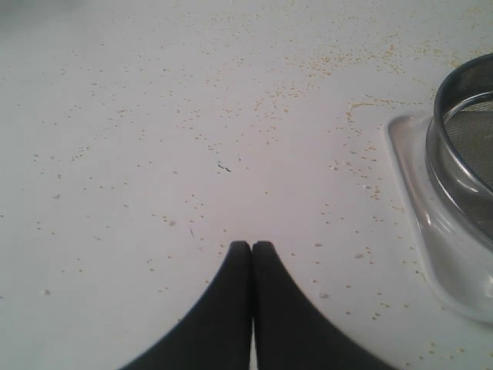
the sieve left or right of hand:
right
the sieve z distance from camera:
0.329m
